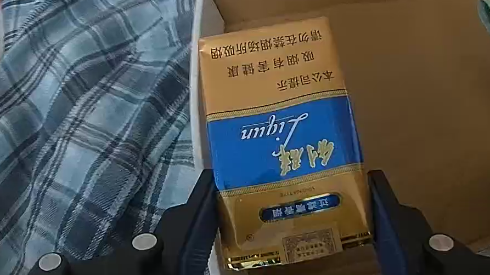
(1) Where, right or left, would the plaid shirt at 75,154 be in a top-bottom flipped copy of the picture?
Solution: left
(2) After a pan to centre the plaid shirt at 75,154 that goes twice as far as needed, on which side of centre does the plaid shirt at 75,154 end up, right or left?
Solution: right
